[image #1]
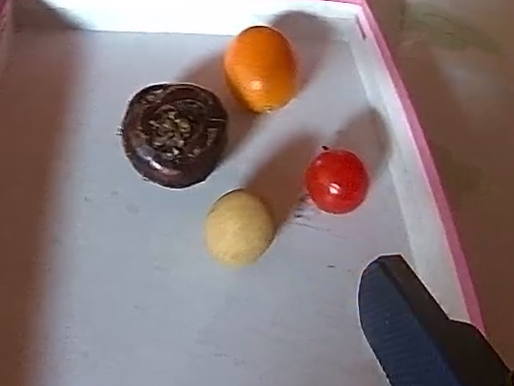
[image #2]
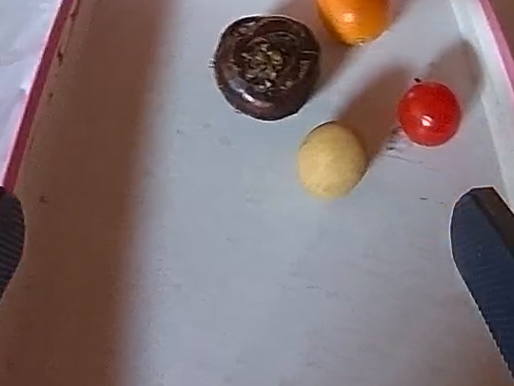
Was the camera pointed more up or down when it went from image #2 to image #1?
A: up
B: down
A
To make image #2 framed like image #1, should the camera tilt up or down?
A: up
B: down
A
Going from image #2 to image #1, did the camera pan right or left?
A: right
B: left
A
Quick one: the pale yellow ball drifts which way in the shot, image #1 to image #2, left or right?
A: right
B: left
A
